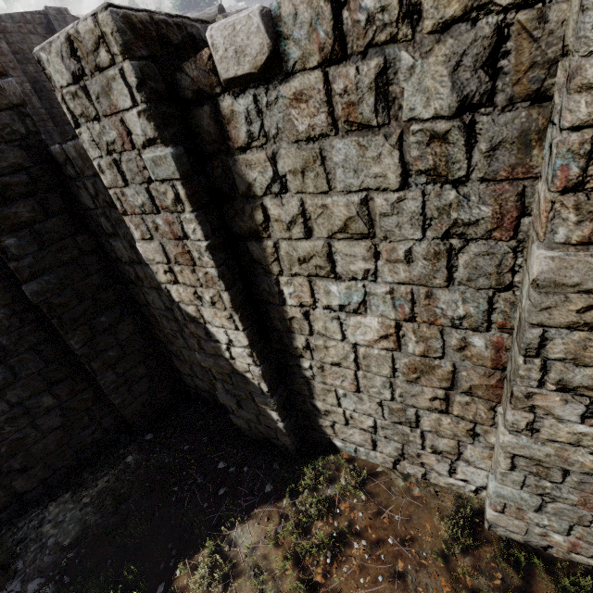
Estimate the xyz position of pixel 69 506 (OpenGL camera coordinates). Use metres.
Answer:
(-4.23, -3.92, -5.54)

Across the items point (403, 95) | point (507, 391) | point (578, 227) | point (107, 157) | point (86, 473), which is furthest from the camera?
point (86, 473)

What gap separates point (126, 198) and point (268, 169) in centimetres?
185

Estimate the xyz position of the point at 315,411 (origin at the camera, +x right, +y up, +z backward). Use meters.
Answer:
(0.33, -1.97, -5.07)

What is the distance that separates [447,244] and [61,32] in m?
3.91

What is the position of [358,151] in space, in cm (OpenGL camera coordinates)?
(51, 121, -247)

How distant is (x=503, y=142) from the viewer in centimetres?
203

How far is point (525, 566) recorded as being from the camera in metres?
3.68

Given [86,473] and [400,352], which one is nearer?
[400,352]

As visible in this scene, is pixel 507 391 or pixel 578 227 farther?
pixel 507 391

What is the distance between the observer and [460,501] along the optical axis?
432 cm

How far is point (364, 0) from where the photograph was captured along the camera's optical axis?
1.95 meters

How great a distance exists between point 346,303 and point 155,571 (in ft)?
16.3

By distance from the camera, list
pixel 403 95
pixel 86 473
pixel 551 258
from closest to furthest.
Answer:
pixel 551 258, pixel 403 95, pixel 86 473

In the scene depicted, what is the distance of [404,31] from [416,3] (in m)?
0.14

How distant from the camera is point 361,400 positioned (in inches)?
171

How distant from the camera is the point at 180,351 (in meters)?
6.16

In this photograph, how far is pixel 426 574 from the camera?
3793 millimetres

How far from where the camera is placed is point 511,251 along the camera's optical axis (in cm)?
238

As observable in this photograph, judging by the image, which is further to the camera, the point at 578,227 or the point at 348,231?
the point at 348,231

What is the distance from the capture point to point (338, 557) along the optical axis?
13.5 feet

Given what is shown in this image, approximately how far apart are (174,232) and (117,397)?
452cm

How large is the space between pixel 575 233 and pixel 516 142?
2.35ft
